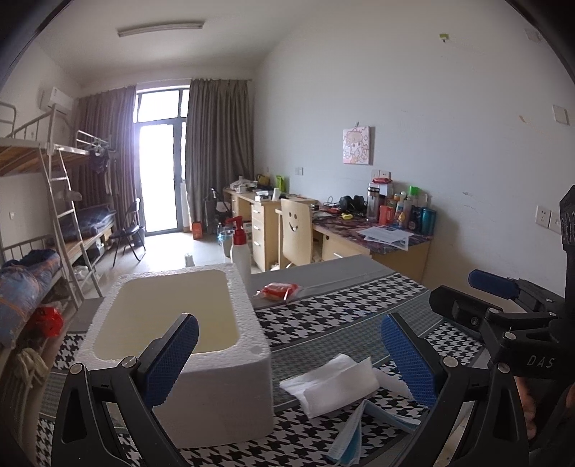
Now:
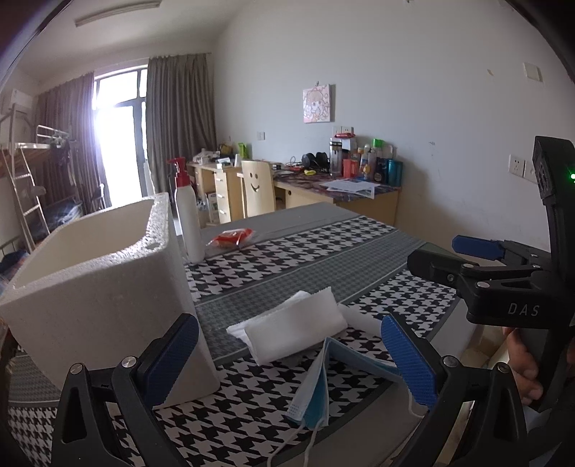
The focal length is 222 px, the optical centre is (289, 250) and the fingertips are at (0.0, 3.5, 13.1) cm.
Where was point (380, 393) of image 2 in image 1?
[398, 441]
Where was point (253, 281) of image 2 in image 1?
[299, 338]
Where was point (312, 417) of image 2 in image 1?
[346, 458]
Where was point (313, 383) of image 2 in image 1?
[350, 433]
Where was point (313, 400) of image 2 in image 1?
[350, 446]
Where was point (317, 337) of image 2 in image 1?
[355, 397]
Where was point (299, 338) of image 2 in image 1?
[343, 398]
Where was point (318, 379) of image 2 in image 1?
[355, 431]
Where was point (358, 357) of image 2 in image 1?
[385, 415]
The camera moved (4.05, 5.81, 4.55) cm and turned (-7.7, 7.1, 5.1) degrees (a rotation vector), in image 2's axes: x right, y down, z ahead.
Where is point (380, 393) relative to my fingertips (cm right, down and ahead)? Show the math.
In image 1: (398, 441)
Lens distortion: too large to triangulate
Estimated depth ≈ 17.4 cm
Right of the camera ≈ 9.2 cm
Down from the camera ≈ 14.4 cm
From the fingertips = (right, down, depth) - fingertips = (9.2, 14.4, 17.4) - (0.0, 3.5, 13.1) = (9.2, 10.9, 4.3) cm
If I closed now, would that point be between the fingertips? no
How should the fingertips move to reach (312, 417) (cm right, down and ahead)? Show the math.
In image 1: (346, 458)
Lens distortion: too large to triangulate
Estimated depth ≈ 14.3 cm
Right of the camera ≈ 1.9 cm
Down from the camera ≈ 13.7 cm
From the fingertips = (right, down, depth) - fingertips = (1.9, 13.7, 14.3) - (0.0, 3.5, 13.1) = (1.9, 10.2, 1.2) cm
If I closed now, would that point be between the fingertips? no
